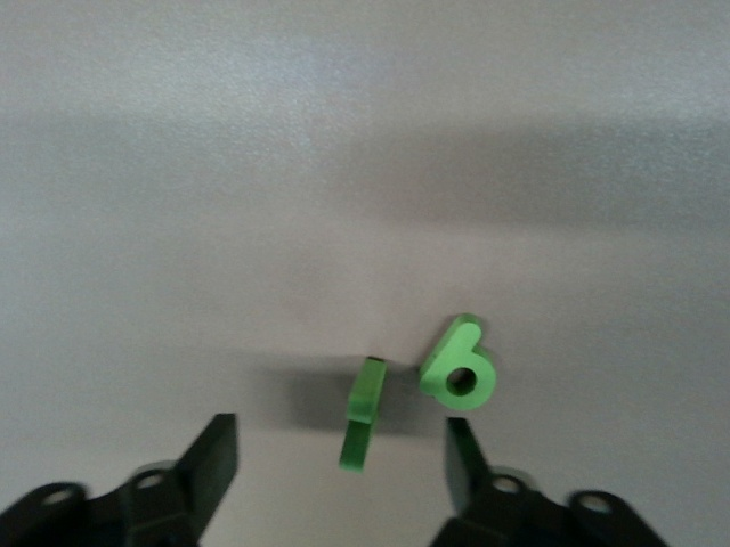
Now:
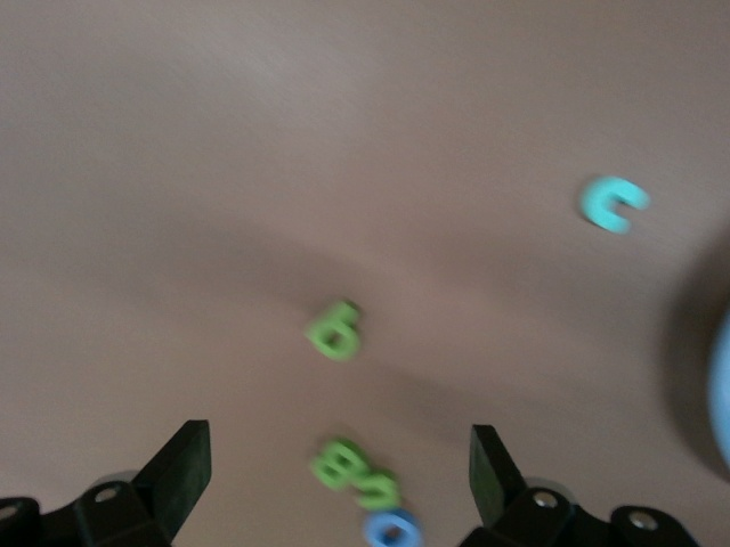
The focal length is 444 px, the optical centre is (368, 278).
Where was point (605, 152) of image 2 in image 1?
out of view
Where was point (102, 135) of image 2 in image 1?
[39, 209]
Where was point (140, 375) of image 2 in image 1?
[220, 516]
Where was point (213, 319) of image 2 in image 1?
[291, 414]
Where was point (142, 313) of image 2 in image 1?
[191, 437]
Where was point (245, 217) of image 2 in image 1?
[285, 252]
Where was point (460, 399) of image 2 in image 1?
[713, 414]
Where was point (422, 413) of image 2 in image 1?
[653, 451]
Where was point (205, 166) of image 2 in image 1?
[199, 199]
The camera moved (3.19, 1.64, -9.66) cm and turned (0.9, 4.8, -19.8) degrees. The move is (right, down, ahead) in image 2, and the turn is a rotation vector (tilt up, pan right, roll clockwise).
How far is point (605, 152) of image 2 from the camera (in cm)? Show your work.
Match in image 1: out of view, so can't triangulate
Estimated depth: about 21.9 cm
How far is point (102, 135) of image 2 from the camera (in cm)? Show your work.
Match in image 1: (39, 209)
Lens distortion: small
Corrected for the turn = (39, 209) rotated by (-0.9, -4.8, 19.8) degrees = (25, 91)
Shift in x = 25 - 102 = -77 px
Pixels from centre = 25 - 368 = -343 px
Depth = (focal length * move right - pixels from centre * move ahead) / shift = (444 * 3.19 - (-343) * (-9.66)) / (-77) = (1416.36 - 3313.38) / (-77) = -1897.02 / (-77) = 24.6 cm
